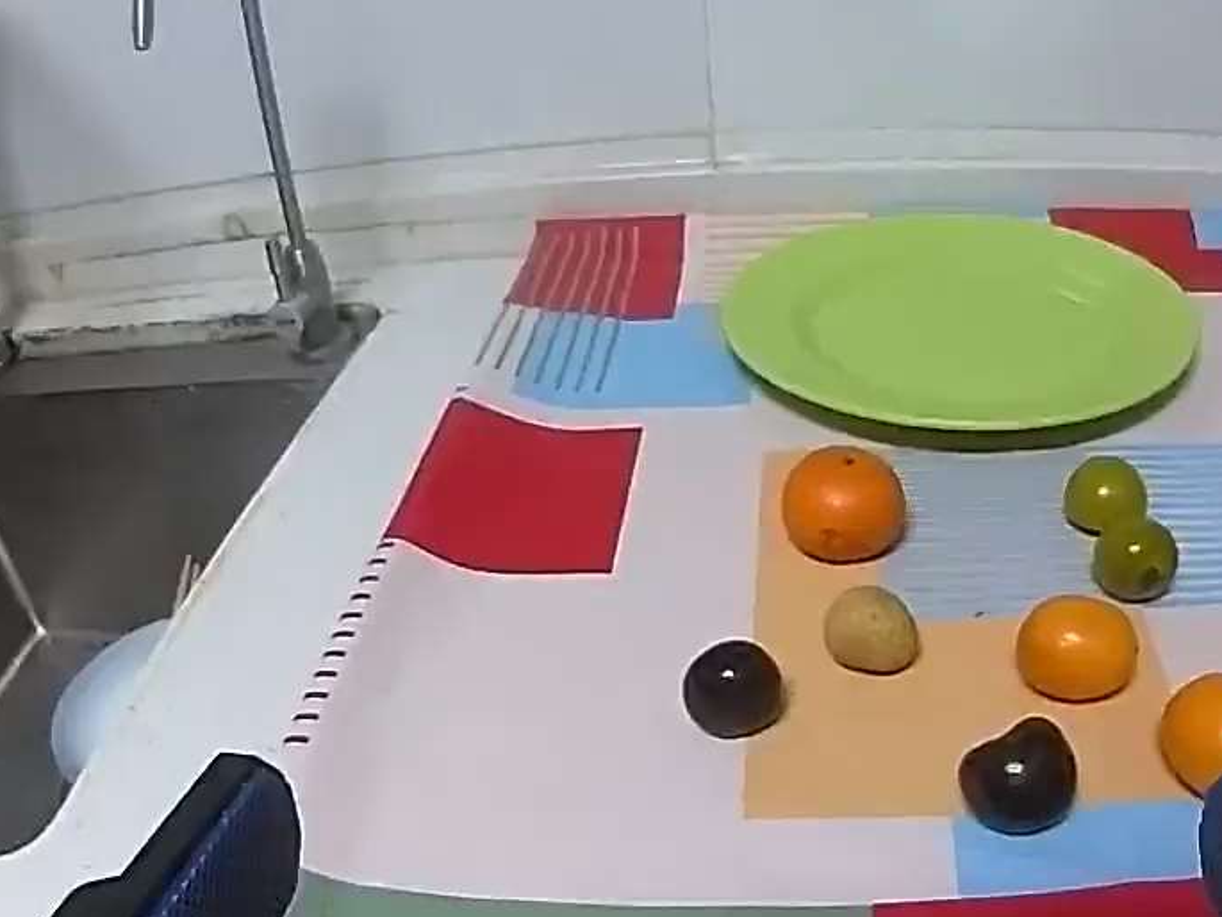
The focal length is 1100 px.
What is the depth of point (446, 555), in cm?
37.8
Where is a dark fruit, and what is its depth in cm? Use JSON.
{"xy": [1024, 775], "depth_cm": 26.2}
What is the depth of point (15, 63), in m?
0.580
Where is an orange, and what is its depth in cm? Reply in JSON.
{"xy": [846, 509], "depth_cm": 35.8}
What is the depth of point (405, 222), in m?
0.626
